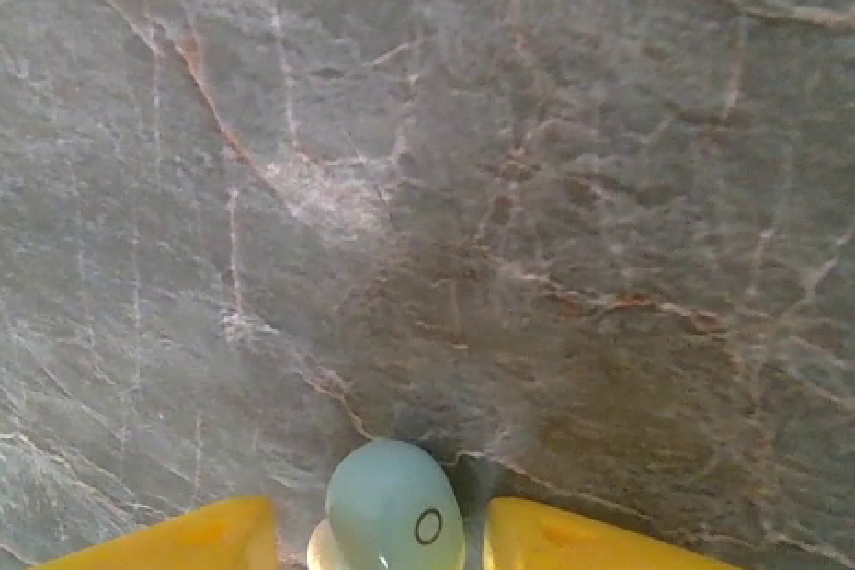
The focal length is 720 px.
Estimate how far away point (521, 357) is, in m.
0.081
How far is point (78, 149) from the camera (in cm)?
9.5
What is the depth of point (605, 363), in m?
0.076
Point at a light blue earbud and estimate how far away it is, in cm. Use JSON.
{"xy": [387, 548], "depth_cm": 8.2}
